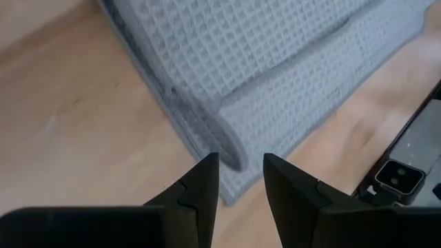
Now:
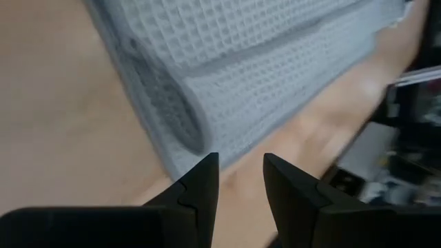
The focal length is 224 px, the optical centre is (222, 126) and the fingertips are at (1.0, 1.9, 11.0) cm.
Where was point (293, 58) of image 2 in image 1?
[322, 64]
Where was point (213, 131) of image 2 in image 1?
[247, 153]
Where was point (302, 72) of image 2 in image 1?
[334, 75]
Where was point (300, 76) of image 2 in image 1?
[331, 79]
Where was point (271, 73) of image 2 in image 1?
[300, 84]
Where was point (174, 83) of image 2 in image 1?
[209, 115]
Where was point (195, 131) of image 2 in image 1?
[233, 153]
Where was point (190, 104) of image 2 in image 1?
[225, 132]
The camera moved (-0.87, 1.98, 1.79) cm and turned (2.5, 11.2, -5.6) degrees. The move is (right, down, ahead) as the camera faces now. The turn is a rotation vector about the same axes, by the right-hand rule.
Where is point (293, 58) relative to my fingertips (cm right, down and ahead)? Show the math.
In image 1: (322, 64)
Lens distortion: small
Corrected for the turn = (322, 64) rotated by (-2.5, -11.2, 5.6) degrees = (277, 85)
Parallax in y = 85 - 58 = 27 px
Pixels from centre = 85 - 126 = -41 px
Depth = (focal length · move down - pixels from centre · move ahead) / parallax = (224 · 1.98 - (-41) · 1.79) / 27 = (443.52 - (-73.39)) / 27 = 516.91 / 27 = 19.1 cm
Right of the camera = (x - centre x) · depth / focal length = (293 - 222) · 19.1 / 224 = 6.1 cm
Down from the camera = (y - centre y) · depth / focal length = (58 - 126) · 19.1 / 224 = -5.8 cm
Offset = (right, down, depth) - fingertips = (6.1, -5.8, 19.1) - (1.0, 1.9, 11.0) = (5.1, -7.7, 8.1) cm
Is that point where the fingertips would close? no
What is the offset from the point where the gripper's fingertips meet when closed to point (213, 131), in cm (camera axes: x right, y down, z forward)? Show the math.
In image 1: (247, 153)
Lens distortion: small
Corrected for the turn = (247, 153) rotated by (-2.5, -11.2, 5.6) degrees = (200, 163)
Parallax in y = 163 - 131 = 32 px
Pixels from centre = 163 - 126 = 37 px
Depth = (focal length · move down - pixels from centre · move ahead) / parallax = (224 · 1.98 - 37 · 1.79) / 32 = (443.52 - 66.23) / 32 = 377.29 / 32 = 11.8 cm
Right of the camera = (x - centre x) · depth / focal length = (213 - 222) · 11.8 / 224 = -0.5 cm
Down from the camera = (y - centre y) · depth / focal length = (131 - 126) · 11.8 / 224 = 0.3 cm
Offset = (right, down, depth) - fingertips = (-0.5, 0.3, 11.8) - (1.0, 1.9, 11.0) = (-1.5, -1.6, 0.8) cm
Is that point where the fingertips would close? maybe
